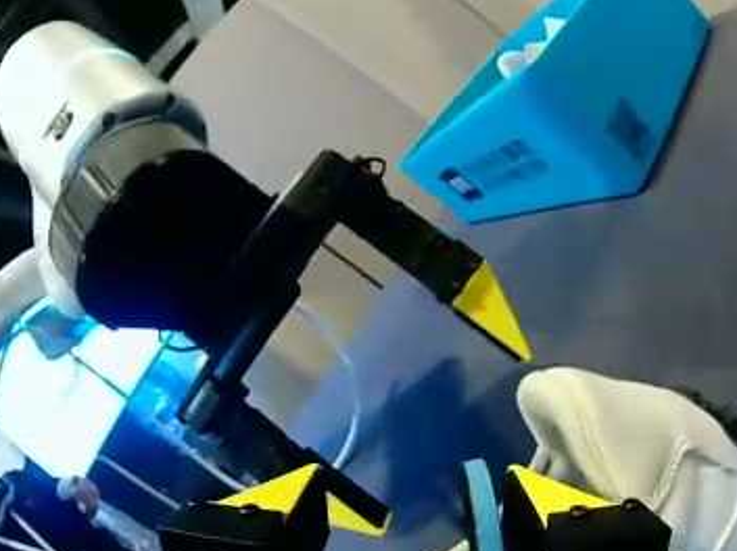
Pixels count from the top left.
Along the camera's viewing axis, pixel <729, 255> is 19.2 centimeters out.
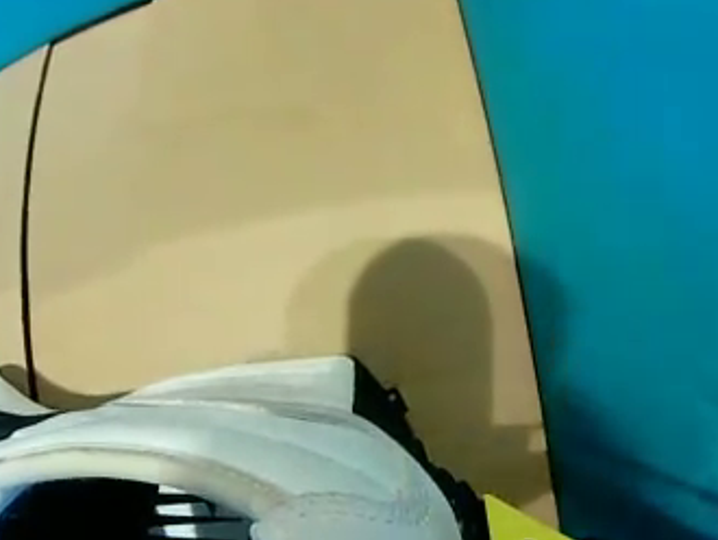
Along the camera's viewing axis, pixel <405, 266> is 16.4 centimeters out.
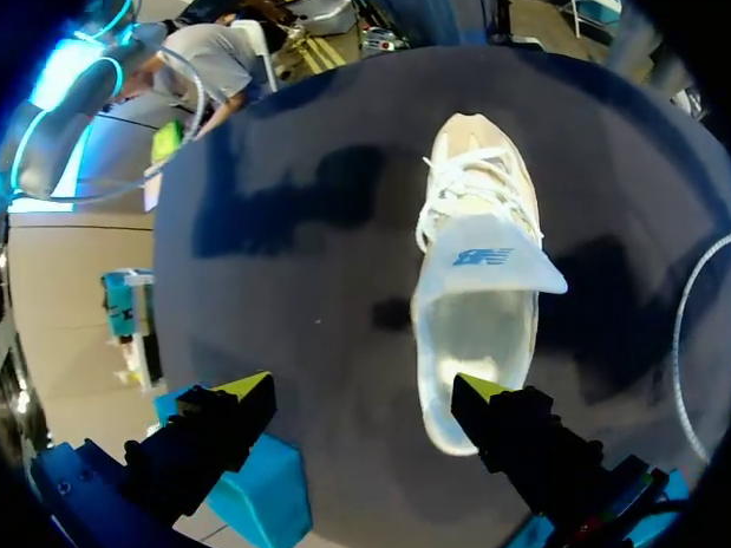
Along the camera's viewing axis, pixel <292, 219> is 32.9 centimeters out.
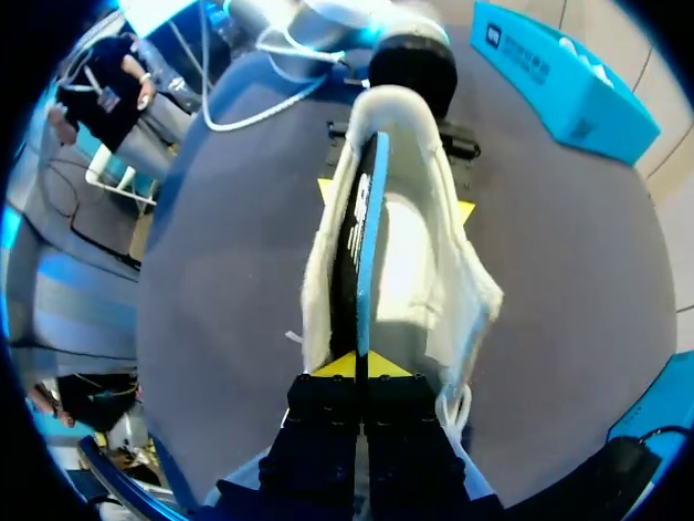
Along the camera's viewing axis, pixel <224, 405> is 18.0 centimeters out.
